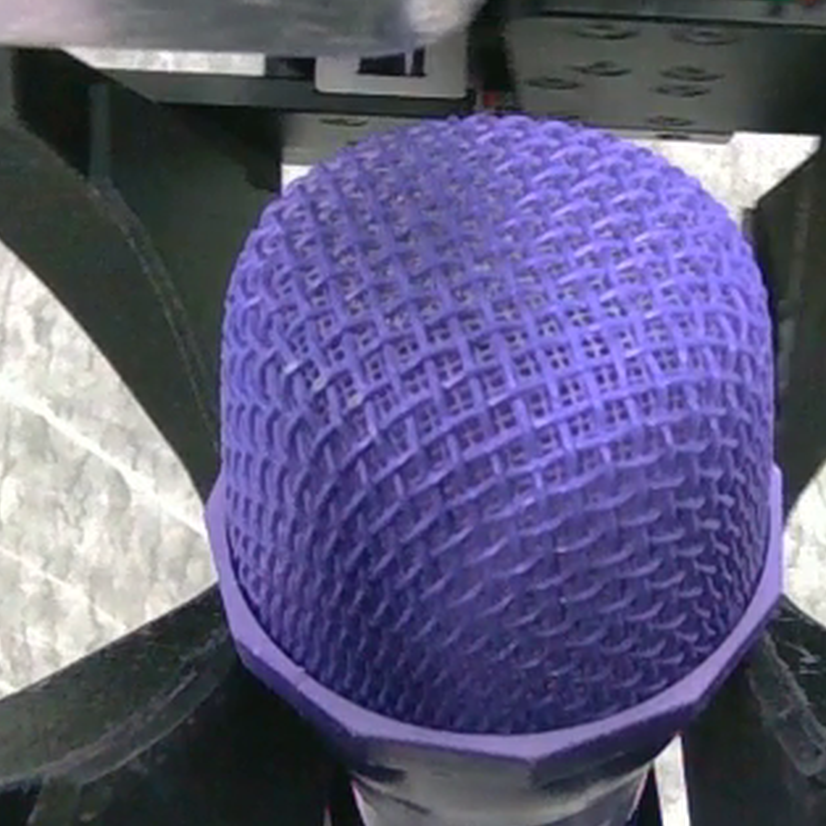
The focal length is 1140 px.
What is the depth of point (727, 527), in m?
0.089
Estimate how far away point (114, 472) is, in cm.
37.5
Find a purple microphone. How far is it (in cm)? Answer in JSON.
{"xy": [495, 516], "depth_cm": 8.0}
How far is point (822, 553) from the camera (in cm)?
40.9
